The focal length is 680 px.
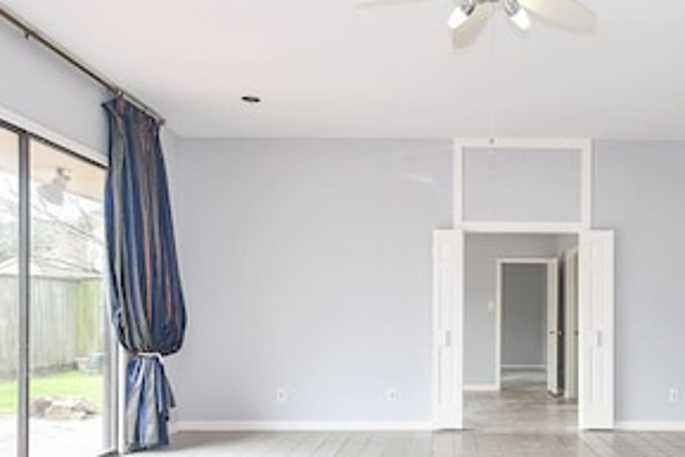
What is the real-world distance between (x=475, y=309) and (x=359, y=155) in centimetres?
442

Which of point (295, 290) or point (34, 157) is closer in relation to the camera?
point (34, 157)

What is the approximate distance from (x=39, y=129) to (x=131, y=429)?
2.44 metres

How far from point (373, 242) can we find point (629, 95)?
274 cm

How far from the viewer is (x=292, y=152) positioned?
22.8 ft

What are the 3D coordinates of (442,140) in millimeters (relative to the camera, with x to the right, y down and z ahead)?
(1005, -838, 6693)

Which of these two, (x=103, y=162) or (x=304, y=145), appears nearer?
(x=103, y=162)

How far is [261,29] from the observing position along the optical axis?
4.39m

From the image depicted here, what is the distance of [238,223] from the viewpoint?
6.92 metres

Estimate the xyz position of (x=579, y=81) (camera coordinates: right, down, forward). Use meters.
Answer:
(1.75, -1.07, 4.88)

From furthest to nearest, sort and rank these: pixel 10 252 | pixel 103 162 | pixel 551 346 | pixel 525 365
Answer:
pixel 525 365, pixel 551 346, pixel 103 162, pixel 10 252

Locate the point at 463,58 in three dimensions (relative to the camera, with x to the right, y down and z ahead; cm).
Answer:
(83, -112, 460)

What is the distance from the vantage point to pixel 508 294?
38.6ft

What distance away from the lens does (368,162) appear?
22.4 feet

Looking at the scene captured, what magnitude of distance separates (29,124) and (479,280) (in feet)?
23.4

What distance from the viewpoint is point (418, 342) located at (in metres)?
6.48

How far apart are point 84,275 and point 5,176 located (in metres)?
1.10

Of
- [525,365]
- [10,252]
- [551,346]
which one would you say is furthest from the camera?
[525,365]

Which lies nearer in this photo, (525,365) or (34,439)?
(34,439)

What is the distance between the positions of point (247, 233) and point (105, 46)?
244cm

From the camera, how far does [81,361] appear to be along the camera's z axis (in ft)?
18.1

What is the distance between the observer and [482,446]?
219 inches

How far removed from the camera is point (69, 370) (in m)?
5.36
